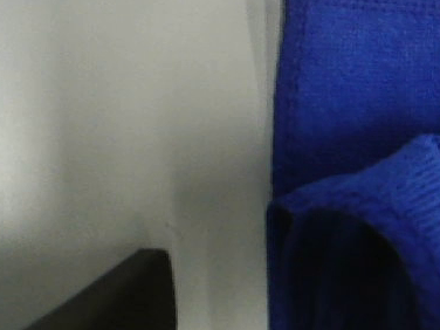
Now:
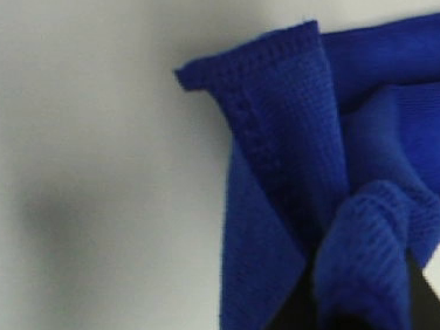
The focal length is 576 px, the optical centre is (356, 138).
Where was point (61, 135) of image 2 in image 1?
[177, 153]
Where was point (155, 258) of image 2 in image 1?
out of view
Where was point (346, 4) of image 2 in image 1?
out of view
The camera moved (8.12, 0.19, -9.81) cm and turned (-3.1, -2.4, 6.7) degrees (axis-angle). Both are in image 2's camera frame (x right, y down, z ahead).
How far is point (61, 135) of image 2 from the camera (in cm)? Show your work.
Same point in image 1: (177, 153)
Lens distortion: small
Without the rotation = (177, 153) rotated by (3.1, 2.4, -6.7) degrees = (204, 141)
Parallax in x = 204 − 61 = 143 px
Pixels from centre = 204 − 356 = -152 px
Depth = (focal length × move right − pixels from centre × move ahead) / parallax = (576 × 8.12 − (-152) × (-9.81)) / 143 = (4677.12 − 1491.12) / 143 = 3186 / 143 = 22.3 cm
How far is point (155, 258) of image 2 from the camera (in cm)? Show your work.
Same point in image 1: out of view, so can't triangulate
Depth by eye ≈ 24.1 cm
